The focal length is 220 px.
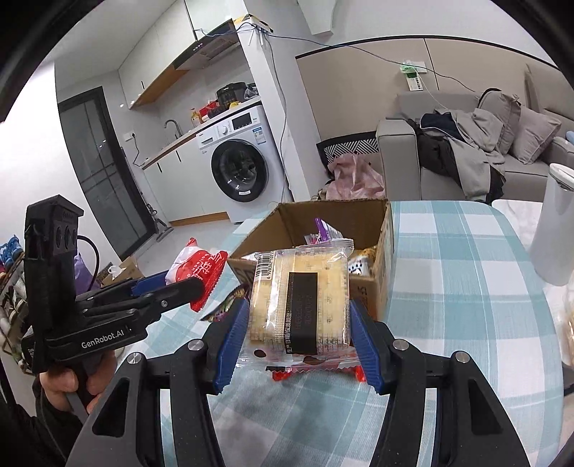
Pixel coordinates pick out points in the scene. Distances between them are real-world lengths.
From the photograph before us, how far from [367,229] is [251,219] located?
1.472 feet

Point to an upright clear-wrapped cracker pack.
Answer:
[300, 305]

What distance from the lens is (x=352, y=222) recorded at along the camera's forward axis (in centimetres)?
38.3

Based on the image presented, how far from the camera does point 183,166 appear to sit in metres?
2.06

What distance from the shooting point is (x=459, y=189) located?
0.94 metres

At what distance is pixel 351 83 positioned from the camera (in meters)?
1.51

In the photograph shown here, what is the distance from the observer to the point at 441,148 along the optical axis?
0.90 meters

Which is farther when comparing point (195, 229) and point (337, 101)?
point (195, 229)

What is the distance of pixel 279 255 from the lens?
5.84 inches

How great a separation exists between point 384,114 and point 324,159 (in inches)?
29.11

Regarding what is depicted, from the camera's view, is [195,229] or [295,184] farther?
[195,229]

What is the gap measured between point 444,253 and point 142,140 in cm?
338.5

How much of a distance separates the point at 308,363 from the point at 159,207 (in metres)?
3.28

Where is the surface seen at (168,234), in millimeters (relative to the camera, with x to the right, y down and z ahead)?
(-1817, -204, 2724)

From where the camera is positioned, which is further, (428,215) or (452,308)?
(428,215)

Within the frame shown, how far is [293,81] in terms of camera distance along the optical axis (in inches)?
59.17

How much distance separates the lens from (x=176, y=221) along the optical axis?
2753mm

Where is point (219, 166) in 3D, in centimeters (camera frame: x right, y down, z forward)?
(-70.1, -73.7, 179.8)
